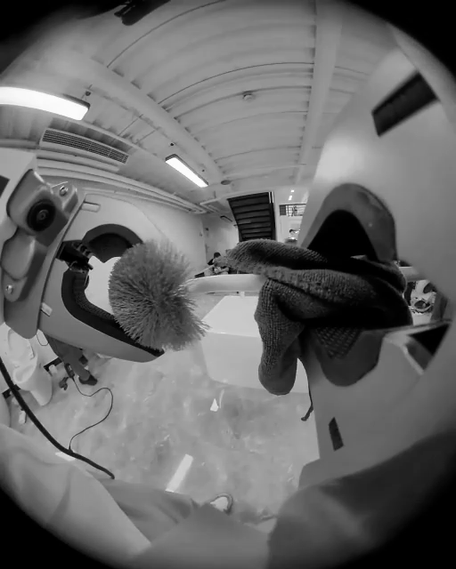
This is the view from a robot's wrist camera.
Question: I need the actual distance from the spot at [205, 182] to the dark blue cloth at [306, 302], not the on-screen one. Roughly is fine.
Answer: 3003 millimetres.

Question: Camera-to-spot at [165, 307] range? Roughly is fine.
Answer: 76 millimetres.

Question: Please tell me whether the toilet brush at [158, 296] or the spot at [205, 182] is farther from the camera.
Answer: The spot at [205, 182].

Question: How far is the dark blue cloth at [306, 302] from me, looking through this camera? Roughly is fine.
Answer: 66 millimetres.

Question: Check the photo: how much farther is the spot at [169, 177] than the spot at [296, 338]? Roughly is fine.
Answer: 2068 millimetres.

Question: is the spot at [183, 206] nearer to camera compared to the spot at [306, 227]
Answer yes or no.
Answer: No.

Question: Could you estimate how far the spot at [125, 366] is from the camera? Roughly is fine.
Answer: 1173 millimetres.

